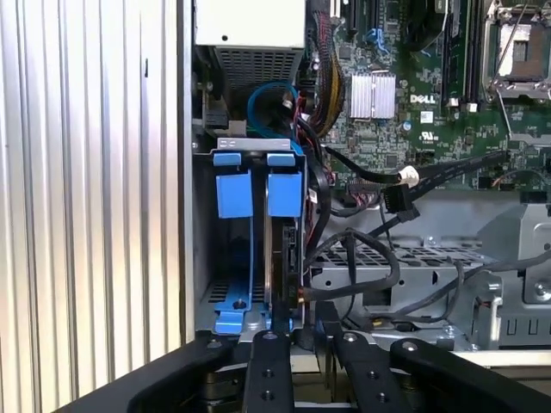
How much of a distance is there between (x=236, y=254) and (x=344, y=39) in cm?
24.0

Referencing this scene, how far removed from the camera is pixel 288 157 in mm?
202

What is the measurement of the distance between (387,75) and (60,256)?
38.3 cm

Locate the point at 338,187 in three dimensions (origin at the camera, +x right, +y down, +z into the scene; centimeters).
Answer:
(6.4, -2.3, 34.7)

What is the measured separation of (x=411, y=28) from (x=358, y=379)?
31.7 cm

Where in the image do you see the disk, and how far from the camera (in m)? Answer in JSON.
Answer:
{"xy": [284, 194], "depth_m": 0.208}

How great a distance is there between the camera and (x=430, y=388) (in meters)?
0.095

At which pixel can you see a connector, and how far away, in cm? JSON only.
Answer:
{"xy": [398, 200], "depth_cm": 17.6}

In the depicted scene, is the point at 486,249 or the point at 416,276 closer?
the point at 416,276

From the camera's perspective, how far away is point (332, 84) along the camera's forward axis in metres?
0.264

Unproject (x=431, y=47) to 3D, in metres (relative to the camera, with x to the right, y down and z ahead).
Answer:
(0.156, -0.163, 0.337)

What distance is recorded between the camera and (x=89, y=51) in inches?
13.46

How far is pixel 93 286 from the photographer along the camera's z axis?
0.360 m

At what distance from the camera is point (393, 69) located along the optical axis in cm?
33.8

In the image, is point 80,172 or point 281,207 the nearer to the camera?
point 281,207

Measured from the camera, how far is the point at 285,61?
8.40 inches

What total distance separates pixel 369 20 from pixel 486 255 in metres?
0.252

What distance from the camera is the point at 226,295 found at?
26.9cm

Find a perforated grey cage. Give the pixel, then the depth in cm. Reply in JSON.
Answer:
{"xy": [412, 258], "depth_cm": 31.1}
